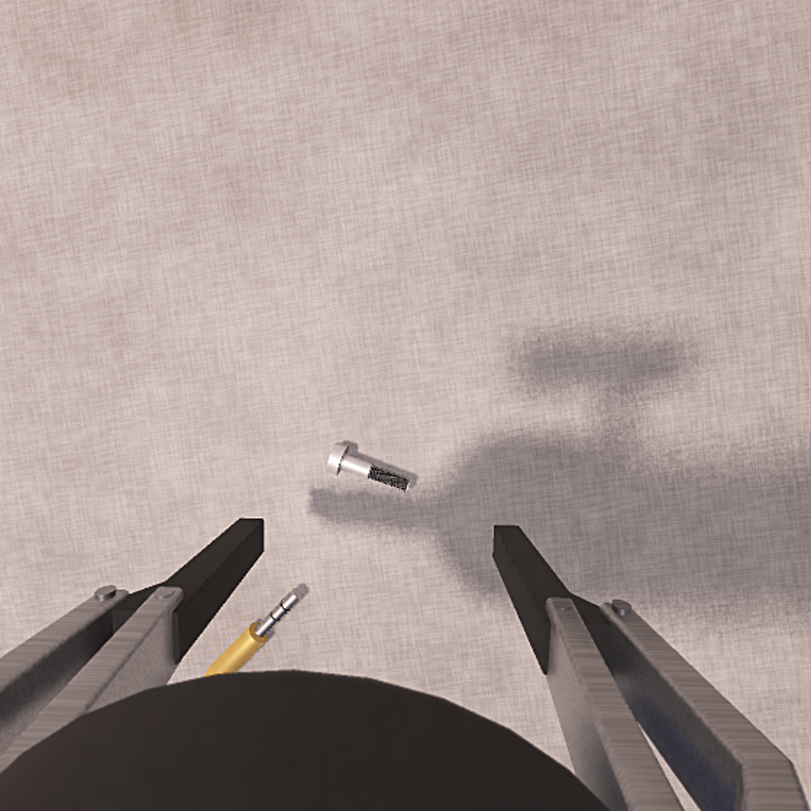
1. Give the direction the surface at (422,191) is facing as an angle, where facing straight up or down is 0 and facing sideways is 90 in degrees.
0°.
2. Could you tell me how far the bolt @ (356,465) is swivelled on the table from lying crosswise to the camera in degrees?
20°.
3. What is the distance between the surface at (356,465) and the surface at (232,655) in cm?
11 cm.
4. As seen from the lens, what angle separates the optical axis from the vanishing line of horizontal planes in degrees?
85°.
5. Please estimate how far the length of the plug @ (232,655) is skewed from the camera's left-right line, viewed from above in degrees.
46°.
